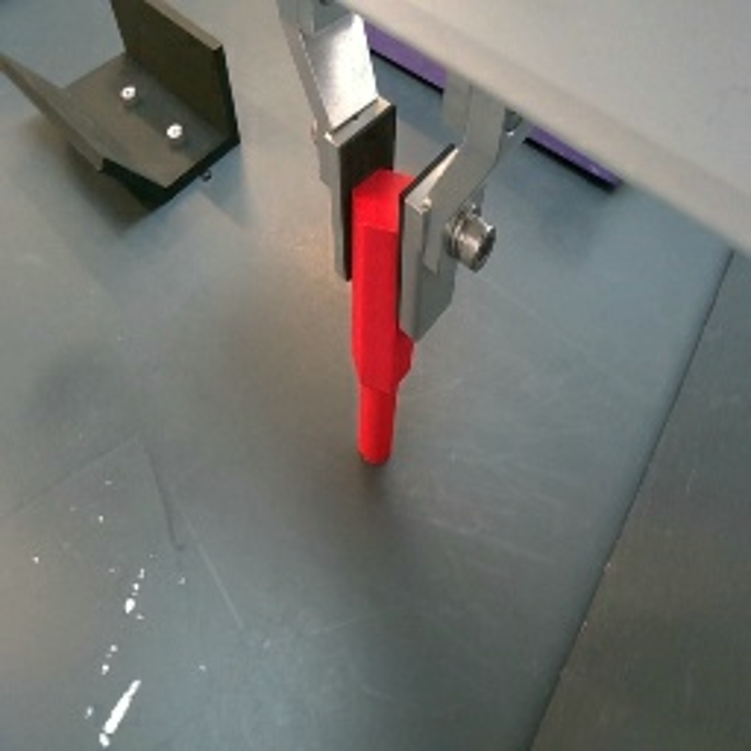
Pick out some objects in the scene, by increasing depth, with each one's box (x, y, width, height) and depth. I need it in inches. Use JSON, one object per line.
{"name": "black angled bracket", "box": [0, 0, 241, 202], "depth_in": 11.9}
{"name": "purple flat panel", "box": [367, 23, 252, 162], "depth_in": 13.1}

